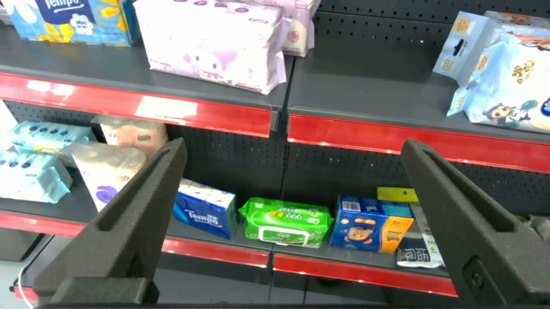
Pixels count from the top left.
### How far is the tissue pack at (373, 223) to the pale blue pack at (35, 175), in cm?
78.7 cm.

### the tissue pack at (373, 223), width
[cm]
15.8 cm.

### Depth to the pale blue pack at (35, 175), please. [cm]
65.9 cm.

